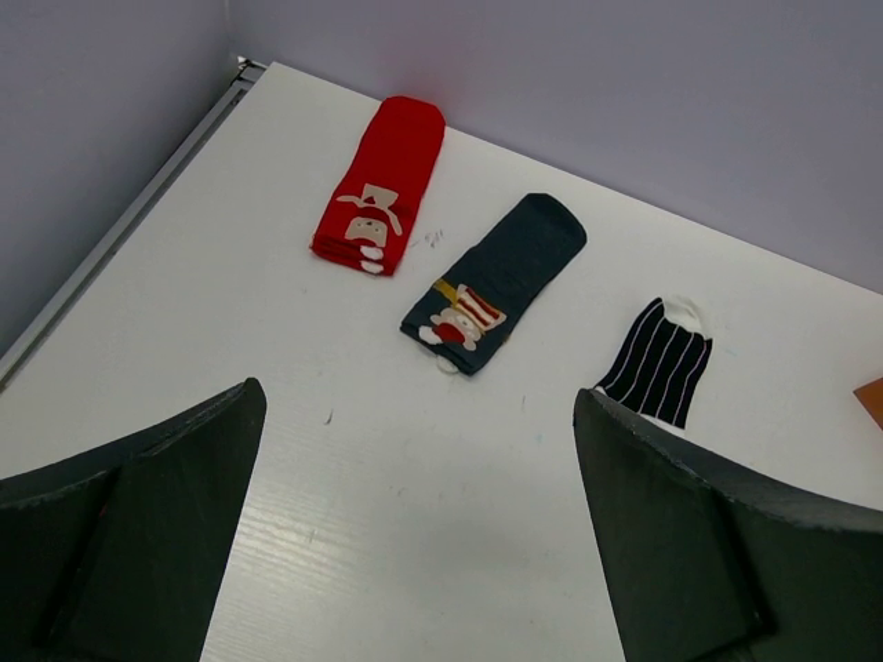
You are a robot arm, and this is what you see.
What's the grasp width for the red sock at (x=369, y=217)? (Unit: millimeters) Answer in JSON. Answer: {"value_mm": 79}
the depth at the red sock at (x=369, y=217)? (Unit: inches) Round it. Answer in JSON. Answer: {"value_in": 20}
